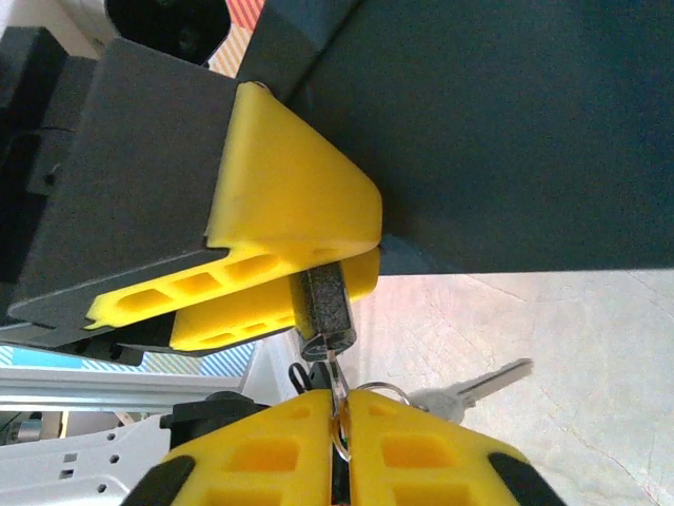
The z-distance from the camera to the spot at pixel x=79, y=335 is 0.088 m.
The z-distance from the camera to the spot at pixel x=228, y=430 is 0.072 m.
The z-distance from the camera to the spot at pixel x=19, y=177 is 0.086 m.
The z-distance from the camera to the spot at pixel x=93, y=478 is 0.281 m.
The z-distance from the camera to the spot at pixel x=411, y=443 is 0.072 m.
The z-distance from the camera to the spot at pixel x=157, y=303 is 0.083 m.
